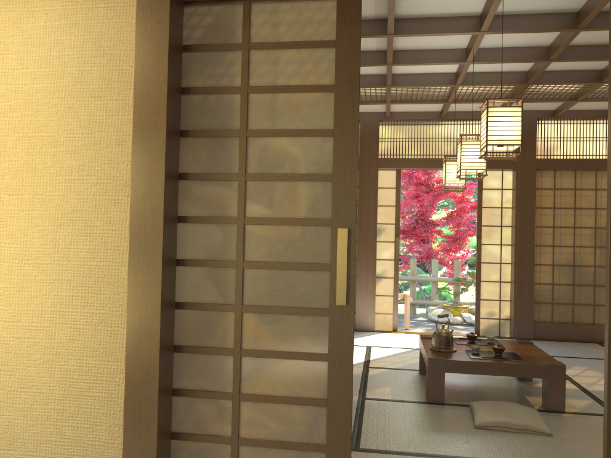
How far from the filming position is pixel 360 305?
7.19 metres

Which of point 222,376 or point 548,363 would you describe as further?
point 548,363

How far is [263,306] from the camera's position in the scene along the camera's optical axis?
215cm

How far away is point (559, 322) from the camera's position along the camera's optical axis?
272 inches

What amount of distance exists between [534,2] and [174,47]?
3.02 m

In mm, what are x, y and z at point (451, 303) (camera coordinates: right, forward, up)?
(2513, 9079, -1285)

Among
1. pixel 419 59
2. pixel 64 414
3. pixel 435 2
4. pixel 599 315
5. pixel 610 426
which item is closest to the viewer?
pixel 610 426

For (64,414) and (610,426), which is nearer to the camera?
(610,426)

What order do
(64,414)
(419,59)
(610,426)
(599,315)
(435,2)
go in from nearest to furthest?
1. (610,426)
2. (64,414)
3. (435,2)
4. (419,59)
5. (599,315)

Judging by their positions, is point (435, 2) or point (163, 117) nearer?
point (163, 117)

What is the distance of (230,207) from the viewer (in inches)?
86.1

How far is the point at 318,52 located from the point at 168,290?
113 cm

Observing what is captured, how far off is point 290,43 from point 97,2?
80cm

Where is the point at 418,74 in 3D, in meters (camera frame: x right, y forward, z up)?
(1.21, 5.65, 1.65)

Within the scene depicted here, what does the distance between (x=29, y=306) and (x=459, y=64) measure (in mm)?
4189

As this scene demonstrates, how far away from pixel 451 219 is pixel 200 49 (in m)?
9.00

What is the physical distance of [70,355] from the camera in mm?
2138

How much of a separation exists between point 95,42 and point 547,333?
6.54 metres

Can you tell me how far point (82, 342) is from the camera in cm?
213

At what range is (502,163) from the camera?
6.96m

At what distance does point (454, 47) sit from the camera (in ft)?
15.9

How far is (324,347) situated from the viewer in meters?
2.12

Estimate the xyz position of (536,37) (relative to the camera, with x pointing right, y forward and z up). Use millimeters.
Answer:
(1994, 4574, 1658)
